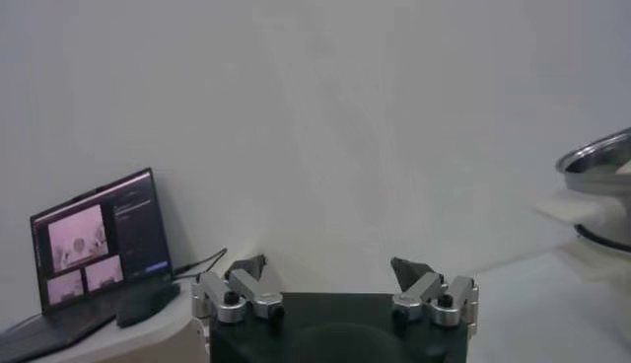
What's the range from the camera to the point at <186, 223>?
0.773 meters
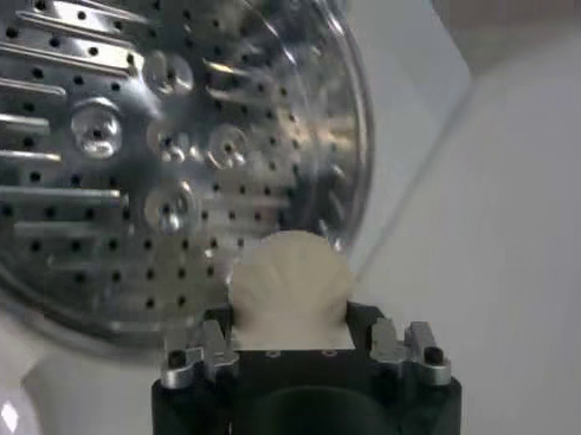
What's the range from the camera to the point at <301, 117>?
0.353 meters
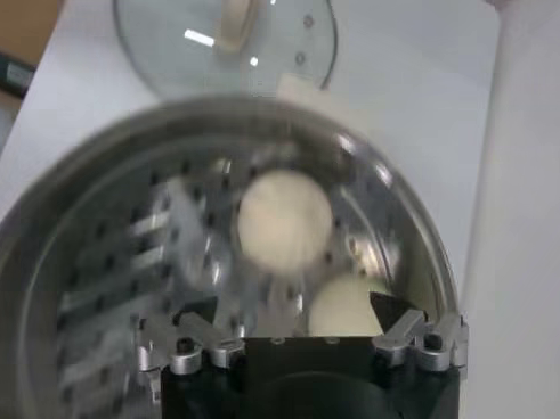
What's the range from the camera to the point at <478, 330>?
0.500 meters
